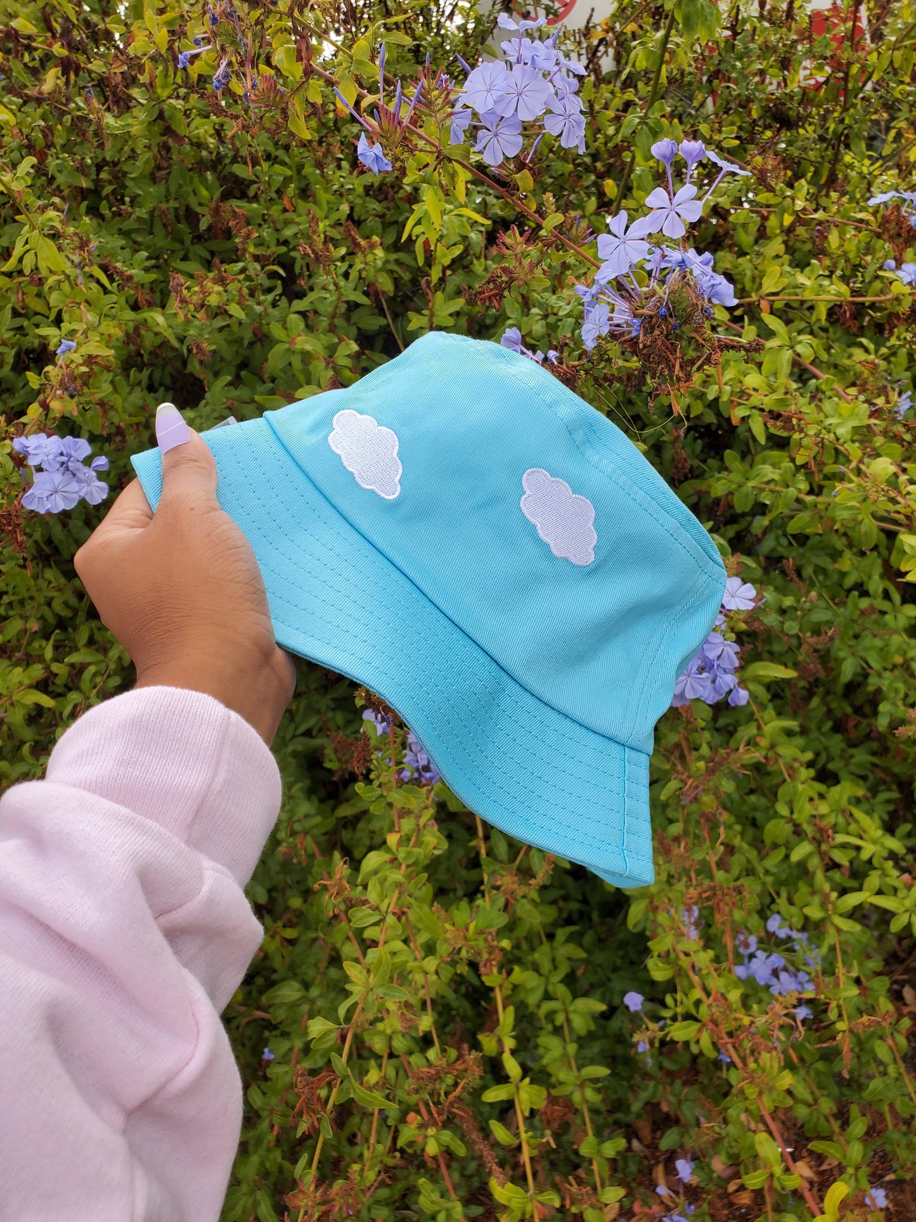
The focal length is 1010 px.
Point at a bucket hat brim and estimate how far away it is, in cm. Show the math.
Position in the image: (425, 669)
Endpoints: (147, 452), (652, 877)
Span in pixels = sqrt((652 - 147)^2 + (877 - 452)^2) = 660 px
Physical span ≈ 31.3 cm
Distance from the camera = focal length * physical span / span in pixels = 1010 * 31.3 / 660 = 47.9 cm
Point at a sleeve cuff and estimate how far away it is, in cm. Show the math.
Position in the image: (179, 770)
Endpoints: (76, 721), (276, 817)
Span in pixels = sqrt((276 - 76)^2 + (817 - 721)^2) = 222 px
Physical span ≈ 8.6 cm
Distance from the camera = focal length * physical span / span in pixels = 1010 * 8.6 / 222 = 39.1 cm
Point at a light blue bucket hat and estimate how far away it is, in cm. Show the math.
Position in the image: (485, 582)
Endpoints: (314, 396), (651, 880)
Span in pixels = sqrt((651 - 314)^2 + (880 - 396)^2) = 590 px
Physical span ≈ 28.4 cm
Distance from the camera = focal length * physical span / span in pixels = 1010 * 28.4 / 590 = 48.6 cm
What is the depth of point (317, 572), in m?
0.486
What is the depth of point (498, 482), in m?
0.486
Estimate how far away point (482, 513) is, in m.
0.487
